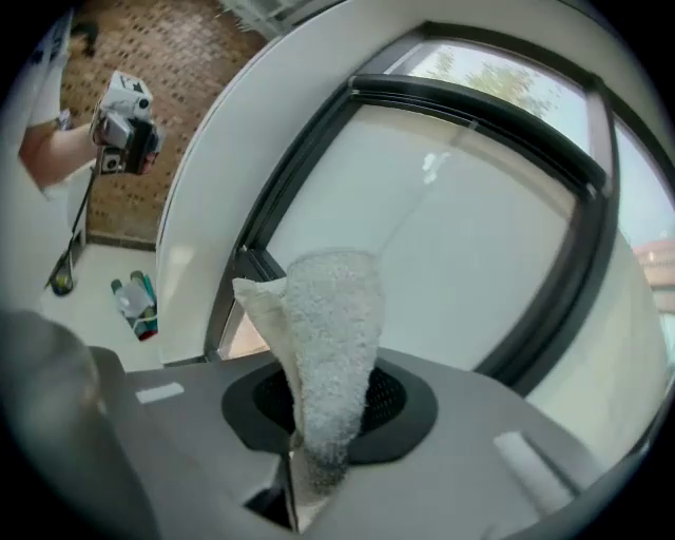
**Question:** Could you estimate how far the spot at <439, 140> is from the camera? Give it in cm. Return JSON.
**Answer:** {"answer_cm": 28.7}

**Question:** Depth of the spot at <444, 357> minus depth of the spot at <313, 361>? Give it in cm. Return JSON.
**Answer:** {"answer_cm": 19.7}

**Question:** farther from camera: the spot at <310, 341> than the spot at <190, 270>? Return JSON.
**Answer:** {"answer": false}

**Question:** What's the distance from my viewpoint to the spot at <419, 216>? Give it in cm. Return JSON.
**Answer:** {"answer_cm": 31.1}

